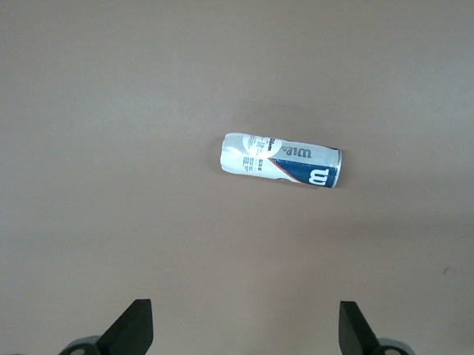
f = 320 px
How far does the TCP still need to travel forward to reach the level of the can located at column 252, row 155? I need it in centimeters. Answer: 40.2 cm
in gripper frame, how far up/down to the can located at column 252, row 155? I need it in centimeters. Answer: 10.4 cm up
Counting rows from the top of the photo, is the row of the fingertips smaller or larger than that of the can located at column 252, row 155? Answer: larger
